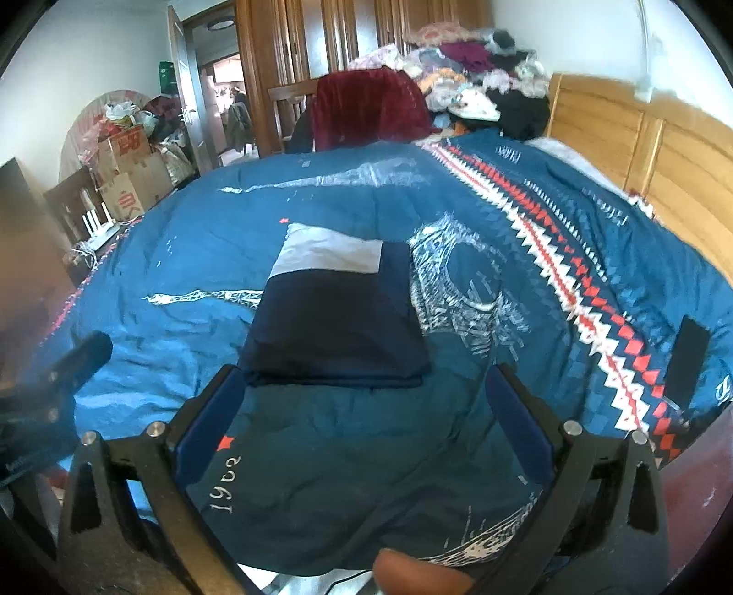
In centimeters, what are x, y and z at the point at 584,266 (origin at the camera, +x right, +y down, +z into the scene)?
(45.2, -4.7, 43.4)

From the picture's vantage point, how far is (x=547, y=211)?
1.795 feet

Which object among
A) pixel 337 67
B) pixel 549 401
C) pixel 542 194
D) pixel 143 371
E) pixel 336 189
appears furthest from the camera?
pixel 337 67

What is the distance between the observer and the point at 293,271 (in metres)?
0.48

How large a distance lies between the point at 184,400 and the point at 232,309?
0.18m

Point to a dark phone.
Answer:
(689,361)

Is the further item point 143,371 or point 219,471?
point 143,371

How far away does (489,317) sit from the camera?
38.7 cm

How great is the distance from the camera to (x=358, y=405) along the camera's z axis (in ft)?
1.04

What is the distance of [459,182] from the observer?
0.76 metres

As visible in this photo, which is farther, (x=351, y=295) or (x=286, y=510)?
(x=351, y=295)

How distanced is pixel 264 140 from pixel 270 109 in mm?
262

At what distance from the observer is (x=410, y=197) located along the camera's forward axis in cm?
71.0

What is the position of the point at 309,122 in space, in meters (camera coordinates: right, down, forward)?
(-0.317, -1.007, 1.458)

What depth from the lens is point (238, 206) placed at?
78.4 centimetres

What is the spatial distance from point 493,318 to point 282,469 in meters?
0.34

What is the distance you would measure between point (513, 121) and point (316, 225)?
1.17m

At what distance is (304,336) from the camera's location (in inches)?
14.84
